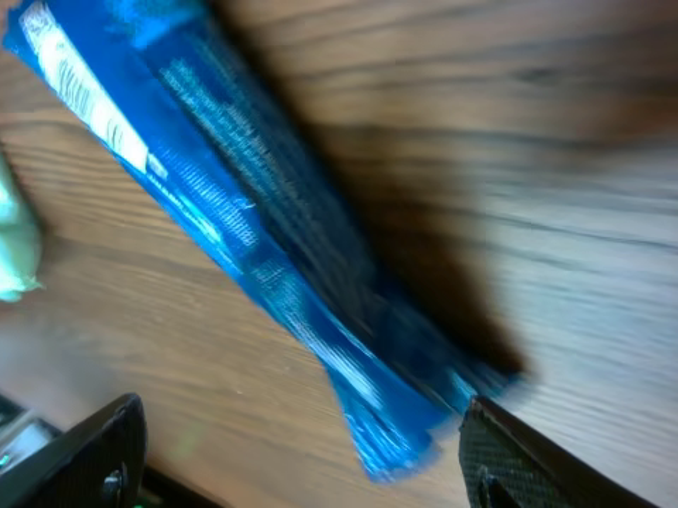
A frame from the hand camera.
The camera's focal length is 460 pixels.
(1) Looking at this photo, what's the depth of the surface at [318, 484]? A rough figure will do. Answer in a sentence.
Solution: It's 28 cm away.
(2) I need to know which is nearer the camera, the surface at [112, 72] or the surface at [254, 357]. Tell me briefly.
Solution: Looks like the surface at [112, 72].
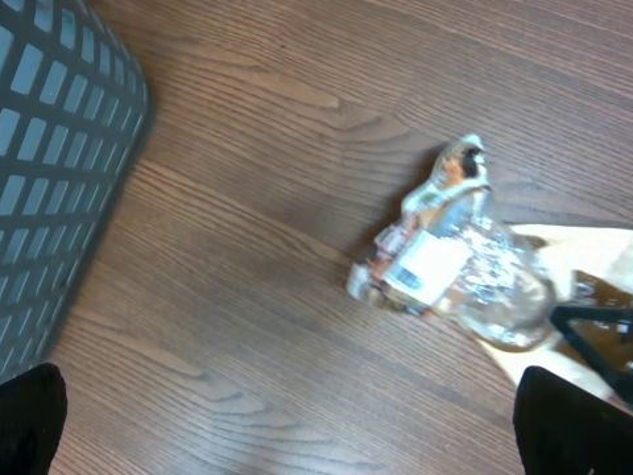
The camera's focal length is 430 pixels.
(3) Looking at this photo, what's the depth of the surface at [476, 338]? A rough figure will do. Answer in a sentence.
Solution: It's 38 cm away.
